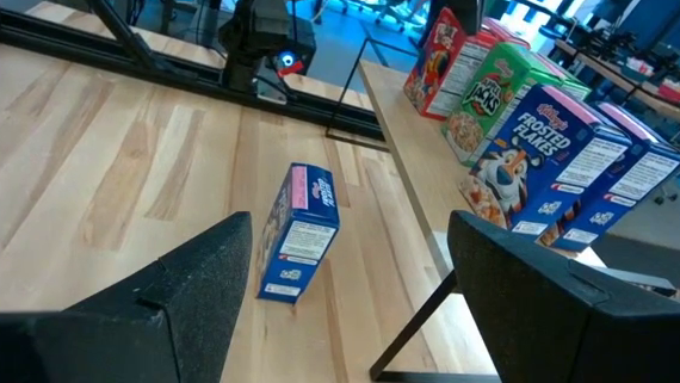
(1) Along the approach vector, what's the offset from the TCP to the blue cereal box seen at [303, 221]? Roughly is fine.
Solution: 7 in
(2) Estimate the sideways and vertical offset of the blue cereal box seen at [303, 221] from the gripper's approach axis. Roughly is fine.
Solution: left 1 in and down 4 in
